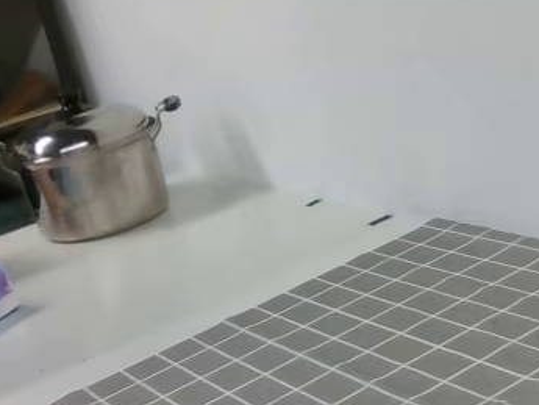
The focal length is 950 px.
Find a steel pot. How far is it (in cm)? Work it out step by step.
Location: (92, 164)
Edges: (93, 109), (121, 230)
Span in the image = √((121 - 93)² + (230 - 109)²) = 124 px
Real span ≈ 18.3 cm
Depth = focal length · real span / span in the image = 950 · 18.3 / 124 = 140.2 cm
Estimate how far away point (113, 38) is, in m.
1.616
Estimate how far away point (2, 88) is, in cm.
220.2
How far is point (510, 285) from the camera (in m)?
0.880
